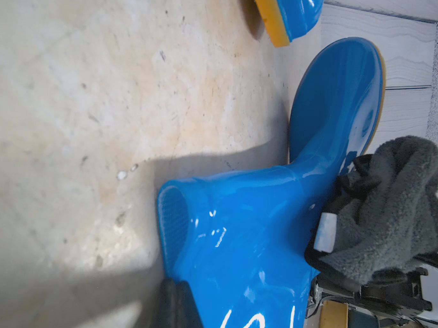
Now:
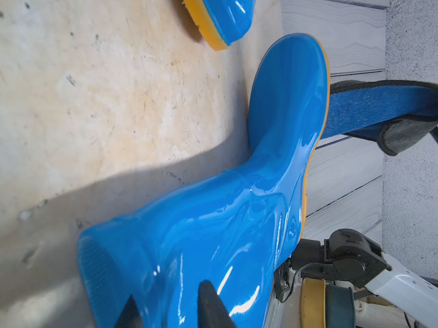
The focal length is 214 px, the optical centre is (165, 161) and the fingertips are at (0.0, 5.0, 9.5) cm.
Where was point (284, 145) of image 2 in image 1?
[334, 147]
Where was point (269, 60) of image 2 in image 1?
[319, 63]
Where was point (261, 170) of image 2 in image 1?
[313, 170]
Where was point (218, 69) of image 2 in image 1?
[269, 68]
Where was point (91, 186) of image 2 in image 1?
[169, 160]
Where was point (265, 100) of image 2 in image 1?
[313, 102]
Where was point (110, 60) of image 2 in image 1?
[191, 43]
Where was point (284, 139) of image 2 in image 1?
[334, 140]
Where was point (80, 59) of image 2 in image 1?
[170, 36]
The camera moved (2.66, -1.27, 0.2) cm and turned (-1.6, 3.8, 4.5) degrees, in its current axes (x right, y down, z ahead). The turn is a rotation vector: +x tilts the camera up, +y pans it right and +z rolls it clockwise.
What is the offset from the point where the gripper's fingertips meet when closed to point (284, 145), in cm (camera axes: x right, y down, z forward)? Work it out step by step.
Match in image 1: (334, 147)
Lens distortion: small
Corrected for the turn = (334, 147) rotated by (1.6, -3.8, -4.5) degrees = (311, 130)
Disparity in x = 311 - 284 = 27 px
Pixels from centre = 311 - 165 = 146 px
Depth = (focal length × move right - pixels from centre × move ahead) / disparity = (214 × 2.66 - 146 × 0.2) / 27 = (569.24 - 29.2) / 27 = 540.04 / 27 = 20.0 cm
Right of the camera ≈ 11.0 cm
Down from the camera ≈ -1.4 cm
Offset = (right, down, depth) - fingertips = (11.0, -1.4, 20.0) - (0.0, 5.0, 9.5) = (11.0, -6.4, 10.5) cm
Is that point where the fingertips would close? no
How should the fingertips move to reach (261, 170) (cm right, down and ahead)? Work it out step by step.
Match in image 1: (313, 170)
Lens distortion: small
Corrected for the turn = (313, 170) rotated by (1.6, -3.8, -4.5) degrees = (293, 153)
Disparity in x = 293 - 261 = 32 px
Pixels from centre = 293 - 165 = 128 px
Depth = (focal length × move right - pixels from centre × move ahead) / disparity = (214 × 2.66 - 128 × 0.2) / 32 = (569.24 - 25.6) / 32 = 543.64 / 32 = 17.0 cm
Right of the camera = (x - centre x) × depth / focal length = (261 - 165) × 17.0 / 214 = 7.6 cm
Down from the camera = (y - centre y) × depth / focal length = (170 - 161) × 17.0 / 214 = 0.7 cm
Offset = (right, down, depth) - fingertips = (7.6, 0.7, 17.0) - (0.0, 5.0, 9.5) = (7.6, -4.3, 7.5) cm
Is that point where the fingertips would close? no
